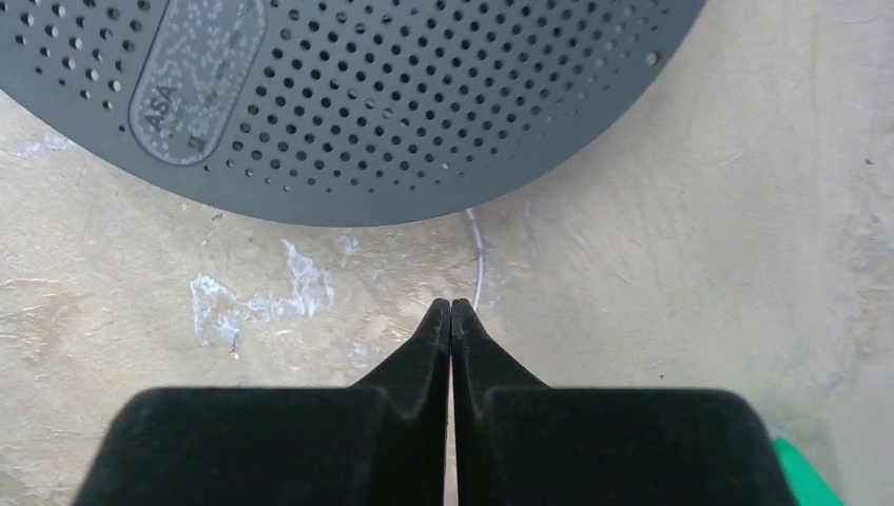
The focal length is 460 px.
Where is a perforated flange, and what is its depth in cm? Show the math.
Pixel: (330, 111)
Edge pixels: (34, 112), (622, 112)
Size in pixels = 622 - 34 = 588 px
Physical size ≈ 13.6 cm
Depth = focal length · physical size / size in pixels = 460 · 13.6 / 588 = 10.6 cm
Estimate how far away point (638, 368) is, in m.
0.220
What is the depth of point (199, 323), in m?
0.184
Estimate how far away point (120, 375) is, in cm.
18.4
